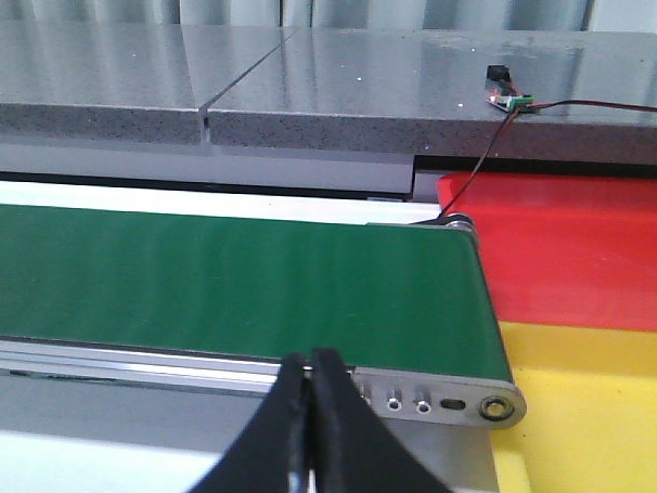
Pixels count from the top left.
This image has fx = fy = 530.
Operator: What lateral offset separates the red tray located at column 558, row 249 from the gripper's fingertips, in cm? Digits only. Use signs: + is left.
Robot: -22.1
Operator: how far do the fingers have to go forward to get to the red tray located at column 558, row 249
Report lengths in cm. Digits only.
Robot: 35.6
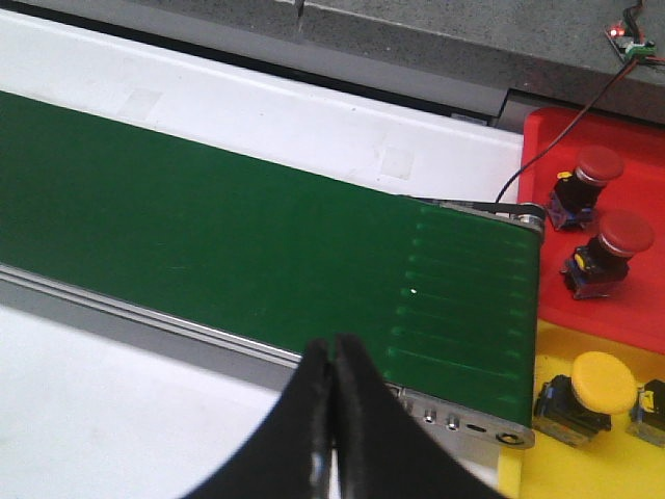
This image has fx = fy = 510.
Operator: What lateral offset separates the yellow button from the gripper's fingertips, in cm? Digits only. Positive means left.
Robot: -15.0
Operator: how far do the fingers have to go forward to get to the yellow button
Report lengths in cm. Digits only.
Robot: 15.4
